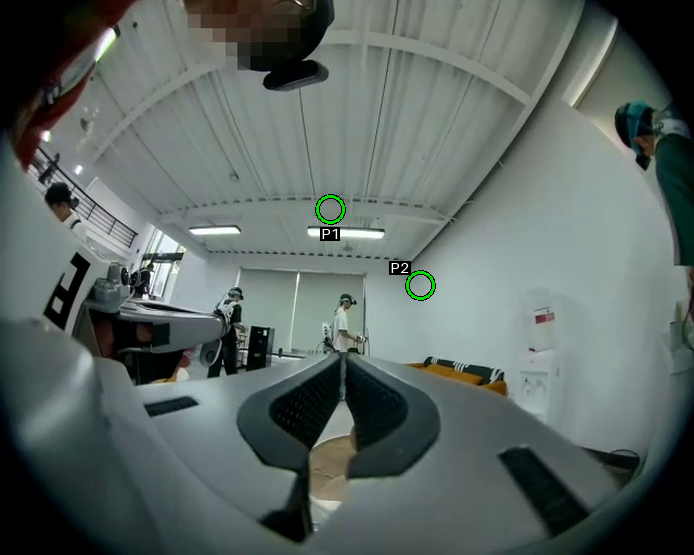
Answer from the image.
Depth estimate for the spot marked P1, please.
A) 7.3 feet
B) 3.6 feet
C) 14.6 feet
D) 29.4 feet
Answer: A
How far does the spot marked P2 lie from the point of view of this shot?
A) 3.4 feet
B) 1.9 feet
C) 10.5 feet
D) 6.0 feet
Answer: C
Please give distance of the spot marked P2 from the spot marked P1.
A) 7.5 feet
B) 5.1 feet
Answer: A
